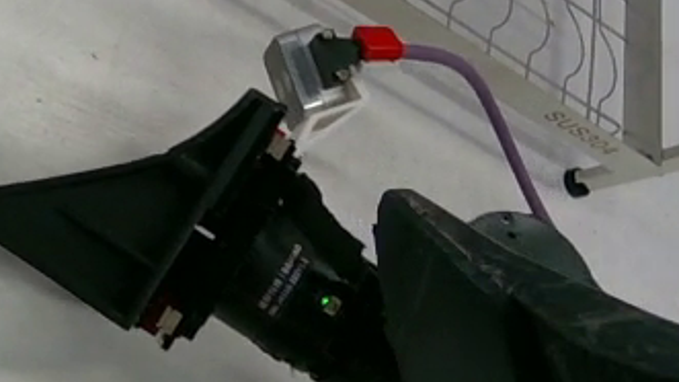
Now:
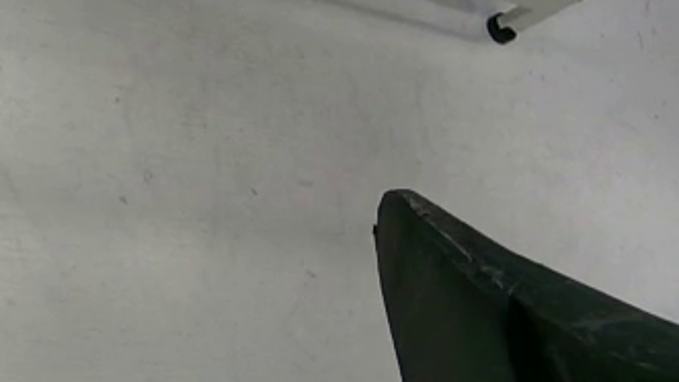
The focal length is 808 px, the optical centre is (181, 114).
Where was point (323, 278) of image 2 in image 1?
hidden
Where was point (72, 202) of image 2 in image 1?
hidden
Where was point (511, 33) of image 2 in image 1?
[585, 190]
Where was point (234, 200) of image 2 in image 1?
hidden
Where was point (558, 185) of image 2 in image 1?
hidden
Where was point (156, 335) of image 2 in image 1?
[211, 378]
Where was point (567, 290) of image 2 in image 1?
on the gripper
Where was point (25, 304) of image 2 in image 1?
hidden
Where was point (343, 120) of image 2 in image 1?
hidden
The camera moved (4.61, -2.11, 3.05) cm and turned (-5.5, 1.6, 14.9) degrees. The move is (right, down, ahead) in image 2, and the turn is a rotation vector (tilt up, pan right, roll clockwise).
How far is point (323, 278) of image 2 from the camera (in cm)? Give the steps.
In image 1: hidden, so can't triangulate
Depth by eye ≈ 46.4 cm
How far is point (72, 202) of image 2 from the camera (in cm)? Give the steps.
In image 1: hidden, so can't triangulate
Depth by eye ≈ 41.3 cm
